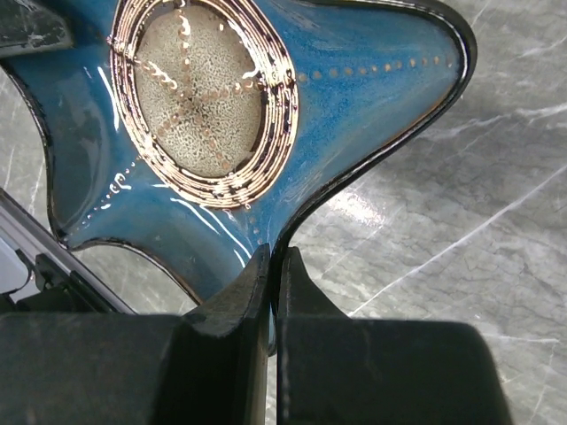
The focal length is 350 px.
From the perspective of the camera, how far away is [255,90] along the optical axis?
135mm

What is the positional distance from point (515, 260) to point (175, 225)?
0.21m

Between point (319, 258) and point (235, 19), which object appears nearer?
point (235, 19)

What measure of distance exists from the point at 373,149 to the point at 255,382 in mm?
78

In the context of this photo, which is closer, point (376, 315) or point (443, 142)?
point (443, 142)

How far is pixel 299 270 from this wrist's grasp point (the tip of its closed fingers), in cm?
3.9

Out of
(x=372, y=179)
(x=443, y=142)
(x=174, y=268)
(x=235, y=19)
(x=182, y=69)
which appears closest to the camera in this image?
(x=235, y=19)

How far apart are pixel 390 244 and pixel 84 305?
46.4 cm

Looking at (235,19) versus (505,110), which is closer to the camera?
(235,19)

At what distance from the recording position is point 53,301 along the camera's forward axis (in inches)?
19.71

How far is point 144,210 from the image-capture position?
185mm

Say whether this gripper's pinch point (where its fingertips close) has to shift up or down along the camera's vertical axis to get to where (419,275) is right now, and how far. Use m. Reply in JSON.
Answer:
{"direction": "down", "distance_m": 0.030}

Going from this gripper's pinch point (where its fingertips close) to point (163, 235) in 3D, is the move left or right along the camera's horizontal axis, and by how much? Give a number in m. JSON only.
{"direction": "left", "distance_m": 0.060}

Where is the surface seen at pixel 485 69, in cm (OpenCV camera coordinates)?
(11.9, -8.6, 21.1)

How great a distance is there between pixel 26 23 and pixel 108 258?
371 millimetres

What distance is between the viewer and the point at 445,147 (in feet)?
0.76

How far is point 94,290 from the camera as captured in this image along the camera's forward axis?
1.669 ft

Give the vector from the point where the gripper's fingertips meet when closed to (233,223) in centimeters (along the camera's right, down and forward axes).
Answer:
(-2.2, -1.2, 1.8)

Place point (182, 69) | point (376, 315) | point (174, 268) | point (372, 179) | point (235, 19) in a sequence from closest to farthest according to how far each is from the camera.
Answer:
point (235, 19)
point (182, 69)
point (174, 268)
point (372, 179)
point (376, 315)

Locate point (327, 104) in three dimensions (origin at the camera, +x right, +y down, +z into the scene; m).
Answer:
(0.013, -0.037, 0.121)

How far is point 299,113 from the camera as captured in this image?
5.08 inches

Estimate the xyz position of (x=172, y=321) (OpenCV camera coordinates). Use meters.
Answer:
(-0.012, 0.011, 0.034)

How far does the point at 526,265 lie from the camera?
0.22 meters

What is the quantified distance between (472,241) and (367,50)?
175 mm

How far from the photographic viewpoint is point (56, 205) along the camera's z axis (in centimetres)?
18.4

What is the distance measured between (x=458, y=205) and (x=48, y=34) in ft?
0.82

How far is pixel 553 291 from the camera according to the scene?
0.708ft
